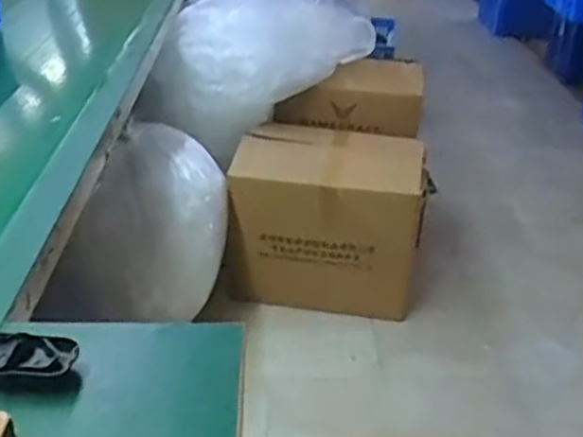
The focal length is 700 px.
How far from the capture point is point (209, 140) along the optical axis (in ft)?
6.47

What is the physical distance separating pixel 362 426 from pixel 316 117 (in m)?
0.91

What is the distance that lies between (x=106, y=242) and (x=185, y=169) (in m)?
0.24

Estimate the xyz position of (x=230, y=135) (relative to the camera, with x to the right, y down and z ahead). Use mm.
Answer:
(-167, -228, 1934)

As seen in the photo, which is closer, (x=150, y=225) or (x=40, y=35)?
(x=150, y=225)

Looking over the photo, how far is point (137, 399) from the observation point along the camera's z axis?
2.094 feet

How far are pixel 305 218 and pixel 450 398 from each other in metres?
0.61

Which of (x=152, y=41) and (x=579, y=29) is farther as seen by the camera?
(x=579, y=29)

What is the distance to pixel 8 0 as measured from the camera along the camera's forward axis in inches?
91.56

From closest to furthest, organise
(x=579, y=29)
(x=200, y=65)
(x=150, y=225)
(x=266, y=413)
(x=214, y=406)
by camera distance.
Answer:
(x=214, y=406) < (x=150, y=225) < (x=266, y=413) < (x=200, y=65) < (x=579, y=29)

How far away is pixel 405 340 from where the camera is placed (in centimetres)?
186.7

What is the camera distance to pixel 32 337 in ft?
2.20

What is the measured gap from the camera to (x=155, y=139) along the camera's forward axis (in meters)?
1.63

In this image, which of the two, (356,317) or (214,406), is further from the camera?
(356,317)

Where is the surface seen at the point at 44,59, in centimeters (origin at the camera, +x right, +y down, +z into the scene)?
(-83.1, -53.6, 240.0)

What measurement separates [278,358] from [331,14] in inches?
36.01

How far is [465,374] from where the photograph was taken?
1851 mm

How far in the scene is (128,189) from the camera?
149.1cm

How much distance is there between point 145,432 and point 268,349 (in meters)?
1.19

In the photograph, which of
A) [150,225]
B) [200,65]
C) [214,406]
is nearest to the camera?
[214,406]

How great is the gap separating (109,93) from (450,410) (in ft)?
3.86

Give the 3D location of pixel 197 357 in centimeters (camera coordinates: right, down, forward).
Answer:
(-9.2, 13.6, 69.2)

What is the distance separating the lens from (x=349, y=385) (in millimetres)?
1800
